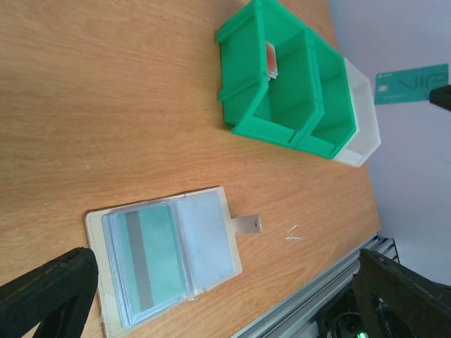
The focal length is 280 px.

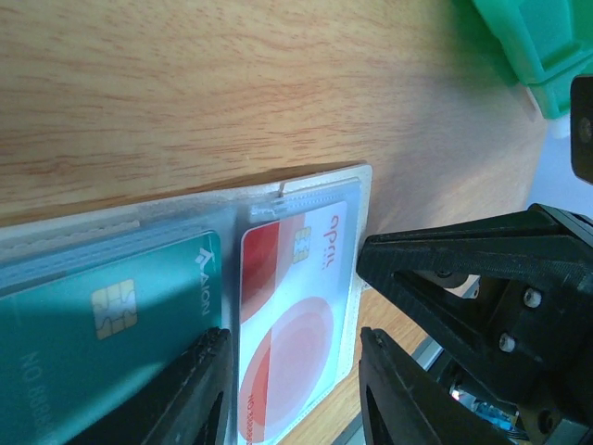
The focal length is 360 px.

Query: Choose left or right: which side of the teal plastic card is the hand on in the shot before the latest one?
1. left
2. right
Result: 1
